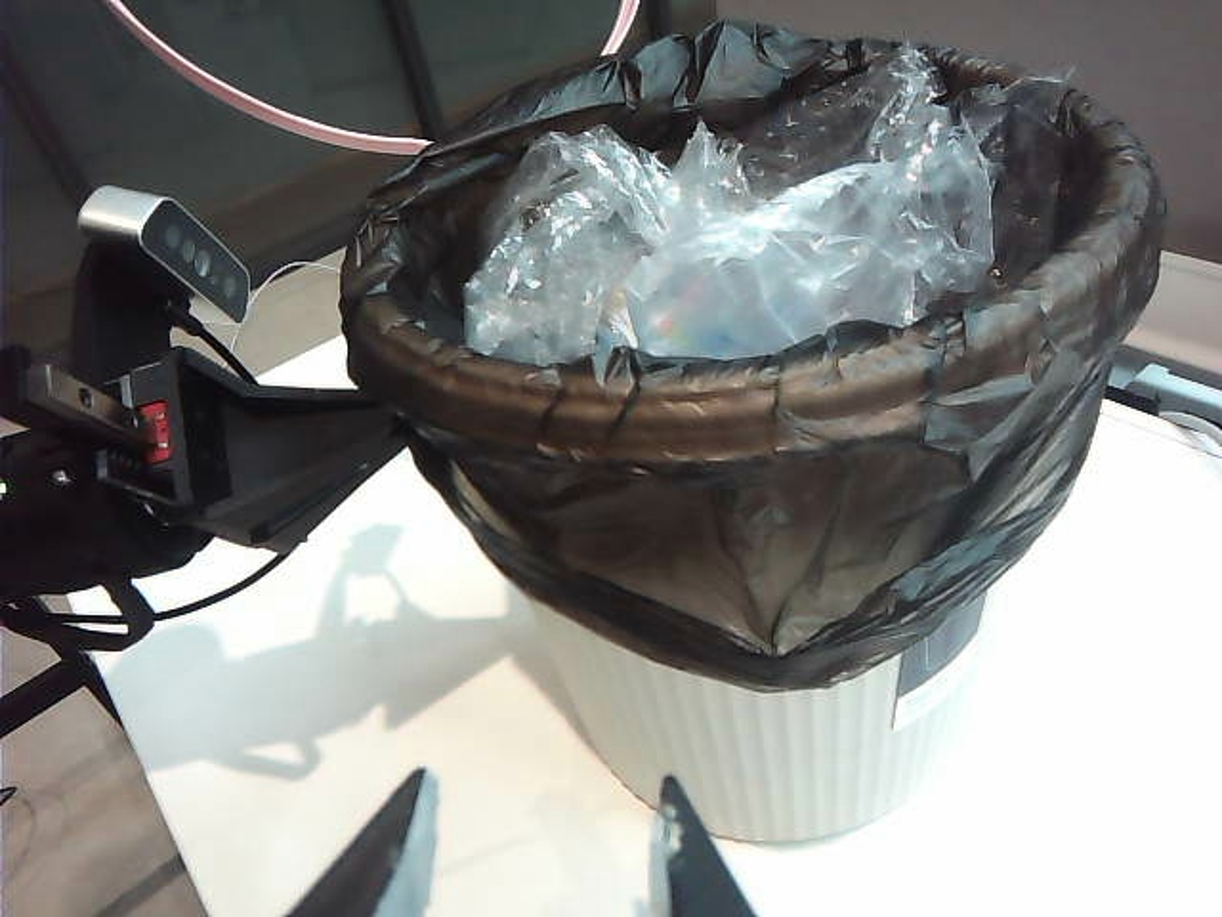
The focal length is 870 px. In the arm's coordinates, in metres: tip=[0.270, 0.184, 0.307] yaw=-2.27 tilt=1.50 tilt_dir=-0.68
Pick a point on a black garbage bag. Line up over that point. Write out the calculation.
Black garbage bag: at (766, 524)
Going straight down, the gripper lands: below the image
Gap right in the image ≈ 0.031 m
Gap up in the image ≈ 0.103 m
Image right, in the arm's axes = (cos(yaw), sin(yaw)) = (cos(-2.27), sin(-2.27)) = (-0.644, -0.765)
Image up, in the arm's axes = (-sin(yaw), cos(yaw)) = (0.765, -0.644)
Move = gap right × image right + gap up × image up = 0.031 × (-0.644, -0.765) + 0.103 × (0.765, -0.644) = (0.059, -0.090) m
New position = tip + move = (0.270, 0.184) + (0.059, -0.090) = (0.329, 0.094) m
Length of the move = √(0.059² + (-0.090)²) = 0.108 m
Already lined up (within 0.02 m)? 0.108 ≥ 0.02, so no
